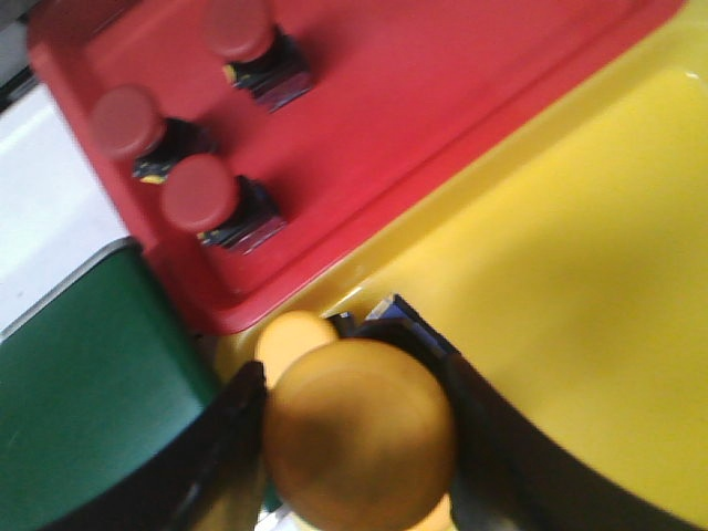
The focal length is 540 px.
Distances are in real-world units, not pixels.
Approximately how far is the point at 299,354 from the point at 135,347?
0.283 feet

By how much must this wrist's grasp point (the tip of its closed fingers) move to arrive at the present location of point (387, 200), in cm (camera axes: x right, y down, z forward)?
(1.7, -6.0, 17.7)

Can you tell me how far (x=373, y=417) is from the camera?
0.095m

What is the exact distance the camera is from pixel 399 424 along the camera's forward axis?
9.4 centimetres

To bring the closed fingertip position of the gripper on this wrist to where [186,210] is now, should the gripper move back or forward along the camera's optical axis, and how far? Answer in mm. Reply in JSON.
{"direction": "forward", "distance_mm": 146}

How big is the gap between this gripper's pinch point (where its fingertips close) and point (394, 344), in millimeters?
16

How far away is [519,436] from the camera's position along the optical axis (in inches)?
3.20

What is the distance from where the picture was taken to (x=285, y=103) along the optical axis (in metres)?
0.343

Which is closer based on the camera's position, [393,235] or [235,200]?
[235,200]

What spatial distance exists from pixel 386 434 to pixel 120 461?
0.216m

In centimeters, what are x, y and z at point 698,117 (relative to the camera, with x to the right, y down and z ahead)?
(19.0, -7.3, 30.0)

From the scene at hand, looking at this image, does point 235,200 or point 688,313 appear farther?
point 688,313

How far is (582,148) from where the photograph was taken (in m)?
0.309

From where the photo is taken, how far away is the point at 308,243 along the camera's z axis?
32.6 cm

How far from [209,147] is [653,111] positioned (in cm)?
25.8

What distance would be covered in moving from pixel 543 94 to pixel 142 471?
0.276 m

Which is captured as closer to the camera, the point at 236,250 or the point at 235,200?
the point at 235,200

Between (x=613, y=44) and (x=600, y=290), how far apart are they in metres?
0.129

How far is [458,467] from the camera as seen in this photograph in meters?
0.097

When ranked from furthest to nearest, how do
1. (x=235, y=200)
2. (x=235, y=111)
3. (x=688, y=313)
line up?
1. (x=235, y=111)
2. (x=688, y=313)
3. (x=235, y=200)

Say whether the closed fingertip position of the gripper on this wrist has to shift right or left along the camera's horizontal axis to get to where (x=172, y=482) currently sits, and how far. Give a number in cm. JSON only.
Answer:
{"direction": "left", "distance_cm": 2.6}

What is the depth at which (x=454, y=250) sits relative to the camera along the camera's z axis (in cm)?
31.2

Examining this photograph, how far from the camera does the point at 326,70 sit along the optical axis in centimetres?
34.3

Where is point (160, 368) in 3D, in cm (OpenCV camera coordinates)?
(-9.2, 5.6, 26.4)

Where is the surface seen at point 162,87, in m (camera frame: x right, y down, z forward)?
(-0.125, -0.110, 0.365)

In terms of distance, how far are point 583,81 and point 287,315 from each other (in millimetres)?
199

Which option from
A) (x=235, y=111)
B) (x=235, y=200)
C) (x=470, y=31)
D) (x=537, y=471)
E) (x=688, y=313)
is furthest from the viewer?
(x=235, y=111)
